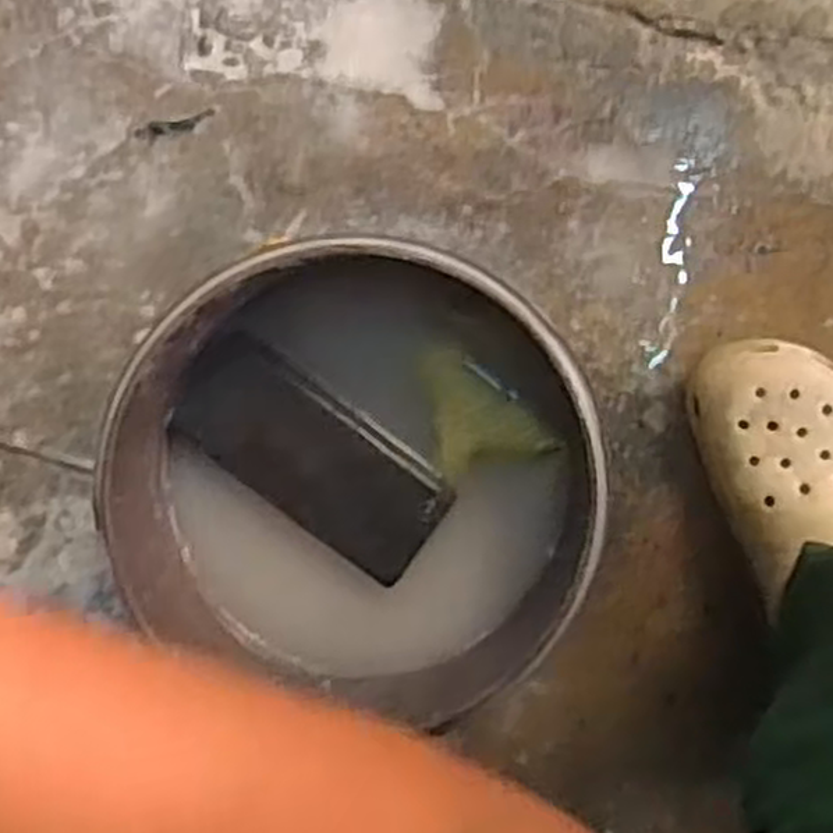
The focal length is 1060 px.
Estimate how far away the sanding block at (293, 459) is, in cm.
54.1
